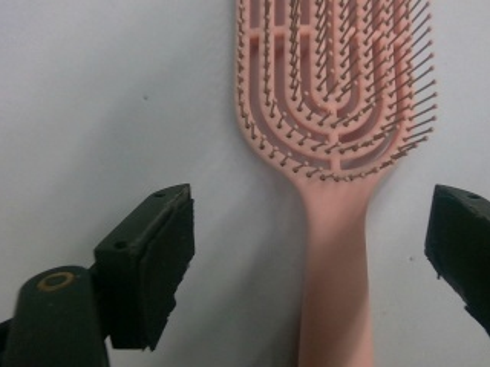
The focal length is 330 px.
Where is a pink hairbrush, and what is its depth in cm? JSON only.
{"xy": [334, 95], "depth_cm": 12.6}
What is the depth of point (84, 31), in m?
0.134
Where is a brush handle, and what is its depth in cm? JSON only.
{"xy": [337, 323], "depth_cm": 11.0}
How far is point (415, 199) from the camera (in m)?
0.141
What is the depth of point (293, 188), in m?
0.136
